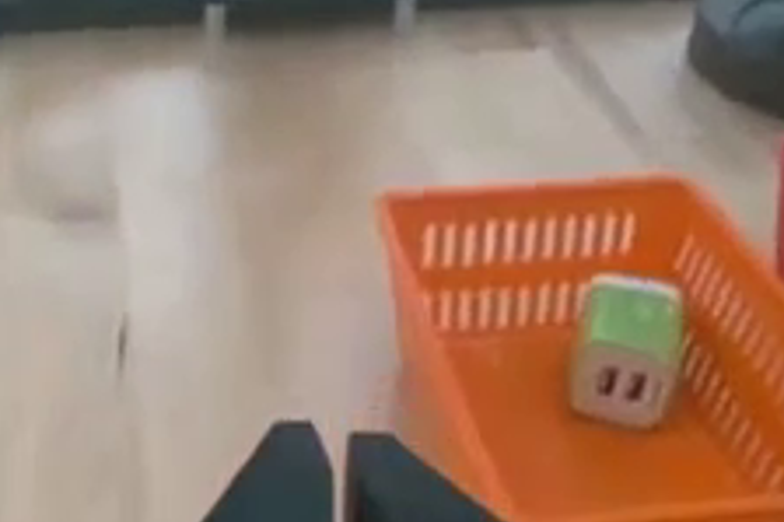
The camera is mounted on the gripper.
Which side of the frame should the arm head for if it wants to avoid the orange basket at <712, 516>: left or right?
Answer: Left.
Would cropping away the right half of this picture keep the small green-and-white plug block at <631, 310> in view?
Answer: No.
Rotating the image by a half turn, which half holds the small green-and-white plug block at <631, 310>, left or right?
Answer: Left.
